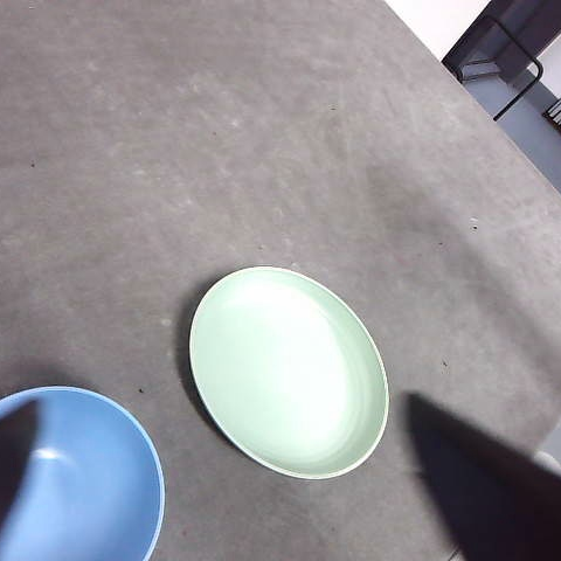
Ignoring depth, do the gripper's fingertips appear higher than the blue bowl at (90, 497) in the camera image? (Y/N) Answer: Y
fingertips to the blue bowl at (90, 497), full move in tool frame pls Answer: 9.3 cm left, 19.7 cm down, 18.6 cm forward
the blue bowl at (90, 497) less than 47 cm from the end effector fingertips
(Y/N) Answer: Y
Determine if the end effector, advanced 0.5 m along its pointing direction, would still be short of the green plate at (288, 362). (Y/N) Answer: N
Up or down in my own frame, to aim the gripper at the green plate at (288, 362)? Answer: down
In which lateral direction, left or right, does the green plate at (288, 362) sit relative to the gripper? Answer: right
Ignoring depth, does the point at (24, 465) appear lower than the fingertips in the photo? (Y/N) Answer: Y
